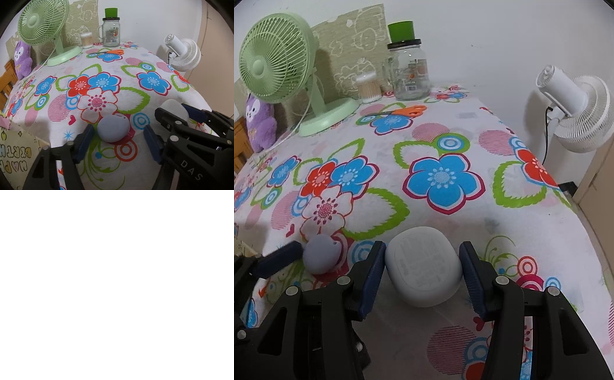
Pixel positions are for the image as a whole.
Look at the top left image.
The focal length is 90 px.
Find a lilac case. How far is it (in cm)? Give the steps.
Position in the image: (113, 128)
Opposite edges: (98, 134), (129, 121)
Apparent span = √((129 - 98)² + (134 - 121)²) = 34 px
Actual span ≈ 4.5 cm
Distance from the camera = focal length × actual span / apparent span = 90 × 4.5 / 34 = 11.9 cm
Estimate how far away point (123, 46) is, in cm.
34.9
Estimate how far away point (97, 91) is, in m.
0.169
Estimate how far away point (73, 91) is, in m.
0.170
